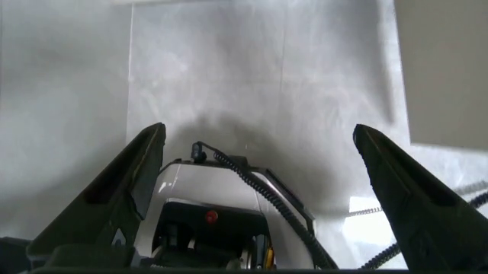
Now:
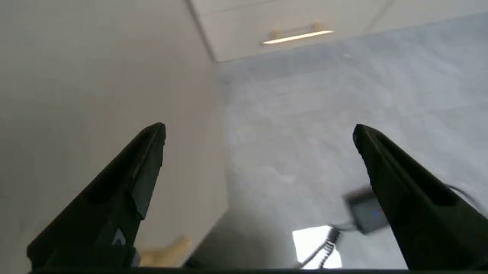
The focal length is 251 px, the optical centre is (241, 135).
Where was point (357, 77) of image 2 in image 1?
out of view
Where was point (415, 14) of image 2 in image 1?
out of view
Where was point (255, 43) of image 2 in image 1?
out of view
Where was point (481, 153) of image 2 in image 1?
out of view
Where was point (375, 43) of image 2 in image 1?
out of view
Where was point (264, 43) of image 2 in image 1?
out of view
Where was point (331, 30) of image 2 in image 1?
out of view
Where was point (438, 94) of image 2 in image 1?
out of view
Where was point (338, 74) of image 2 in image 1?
out of view
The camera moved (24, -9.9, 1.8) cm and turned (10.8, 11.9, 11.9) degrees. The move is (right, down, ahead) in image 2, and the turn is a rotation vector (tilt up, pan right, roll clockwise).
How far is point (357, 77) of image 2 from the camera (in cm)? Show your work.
In image 1: out of view, so can't triangulate
Depth ≈ 77.1 cm
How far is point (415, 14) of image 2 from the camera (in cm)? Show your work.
In image 1: out of view, so can't triangulate
Depth ≈ 65.2 cm
